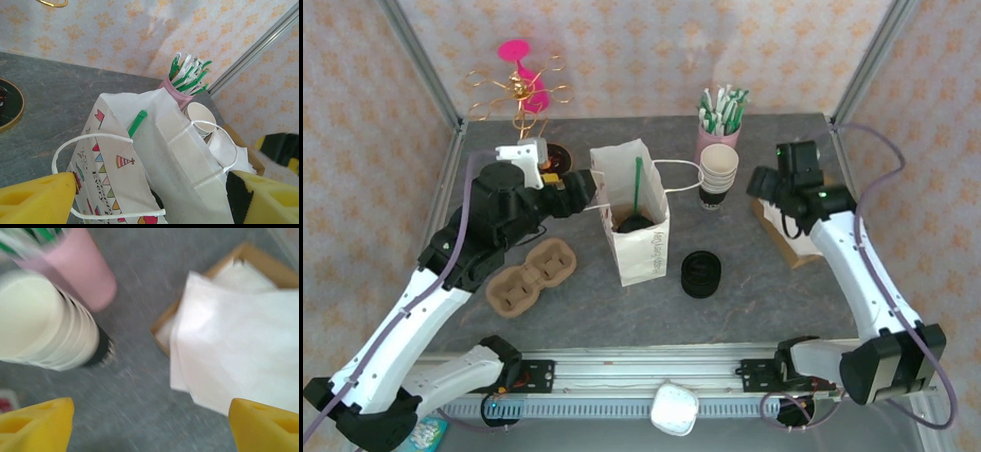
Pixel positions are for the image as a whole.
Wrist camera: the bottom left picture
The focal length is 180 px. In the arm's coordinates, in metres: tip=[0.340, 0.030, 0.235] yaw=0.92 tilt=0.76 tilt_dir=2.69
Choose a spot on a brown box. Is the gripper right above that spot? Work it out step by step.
Brown box: at (261, 265)
Where the gripper would land: (176, 397)
Offset right in the picture ≈ 0.150 m
Offset up in the picture ≈ 0.206 m
Picture right, in the arm's axes = (cos(yaw), sin(yaw)) = (cos(0.92), sin(0.92)) = (0.606, 0.796)
Picture up, in the arm's axes = (-sin(yaw), cos(yaw)) = (-0.796, 0.606)
Move = offset right × picture right + offset up × picture up = 0.150 × (0.606, 0.796) + 0.206 × (-0.796, 0.606) = (-0.073, 0.244) m
Goal = tip + move = (0.340, 0.030) + (-0.073, 0.244) = (0.267, 0.274) m
Distance to move = √((-0.073)² + 0.244²) = 0.255 m
Lined up (within 0.02 m)? 0.255 ≥ 0.02, so no
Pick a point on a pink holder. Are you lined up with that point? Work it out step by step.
Pink holder: at (82, 270)
Where the gripper would land: (176, 397)
Offset right in the picture ≈ -0.125 m
Offset up in the picture ≈ 0.180 m
Picture right, in the arm's axes = (cos(yaw), sin(yaw)) = (cos(0.92), sin(0.92)) = (0.606, 0.796)
Picture up, in the arm's axes = (-sin(yaw), cos(yaw)) = (-0.796, 0.606)
Move = offset right × picture right + offset up × picture up = -0.125 × (0.606, 0.796) + 0.180 × (-0.796, 0.606) = (-0.219, 0.010) m
Goal = tip + move = (0.340, 0.030) + (-0.219, 0.010) = (0.121, 0.040) m
Distance to move = √((-0.219)² + 0.010²) = 0.219 m
Lined up (within 0.02 m)? 0.219 ≥ 0.02, so no
